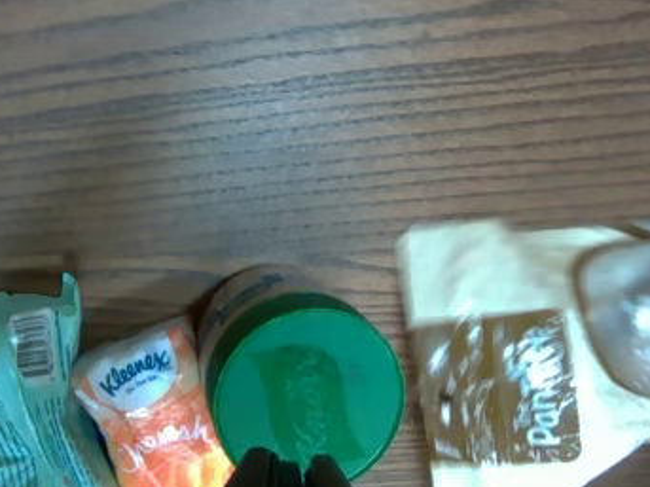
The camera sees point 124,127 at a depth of 10.0 in.
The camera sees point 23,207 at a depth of 9.8 in.
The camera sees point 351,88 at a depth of 10.9 in.
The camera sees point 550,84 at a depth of 11.9 in.
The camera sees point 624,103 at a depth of 12.3 in.
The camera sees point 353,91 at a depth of 10.9 in.
